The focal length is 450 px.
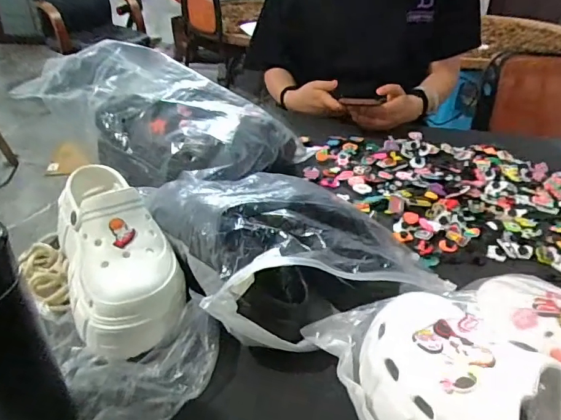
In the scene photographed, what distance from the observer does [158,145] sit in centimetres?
64.4

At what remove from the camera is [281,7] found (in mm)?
1080

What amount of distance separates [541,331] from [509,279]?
0.064 metres

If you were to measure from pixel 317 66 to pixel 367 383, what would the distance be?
35.62 inches

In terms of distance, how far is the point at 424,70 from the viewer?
1125mm

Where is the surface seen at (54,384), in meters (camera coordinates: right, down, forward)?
(-0.191, 0.148, 0.377)

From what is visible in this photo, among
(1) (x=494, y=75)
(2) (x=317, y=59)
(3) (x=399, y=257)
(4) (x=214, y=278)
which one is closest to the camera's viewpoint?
(4) (x=214, y=278)

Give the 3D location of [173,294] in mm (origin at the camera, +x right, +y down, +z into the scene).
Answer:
(-104, 82, 437)

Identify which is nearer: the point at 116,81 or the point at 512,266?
the point at 512,266

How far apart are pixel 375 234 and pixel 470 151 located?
430mm

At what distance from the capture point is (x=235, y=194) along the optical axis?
20.73 inches

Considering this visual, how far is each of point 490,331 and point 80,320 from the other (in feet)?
1.200

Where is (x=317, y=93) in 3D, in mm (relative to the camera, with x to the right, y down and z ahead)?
(77, -245, 961)

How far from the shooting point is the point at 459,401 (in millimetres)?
315

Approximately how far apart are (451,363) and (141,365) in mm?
267

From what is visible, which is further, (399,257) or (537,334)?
(399,257)

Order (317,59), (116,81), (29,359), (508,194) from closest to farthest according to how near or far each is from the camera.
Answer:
(29,359)
(508,194)
(116,81)
(317,59)

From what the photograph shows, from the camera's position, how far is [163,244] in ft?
1.512

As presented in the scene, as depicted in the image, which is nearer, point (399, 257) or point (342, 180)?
point (399, 257)

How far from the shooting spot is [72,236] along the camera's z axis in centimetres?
50.1

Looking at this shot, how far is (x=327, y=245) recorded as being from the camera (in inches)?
17.58

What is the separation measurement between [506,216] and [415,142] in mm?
237

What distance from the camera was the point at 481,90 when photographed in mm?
1520
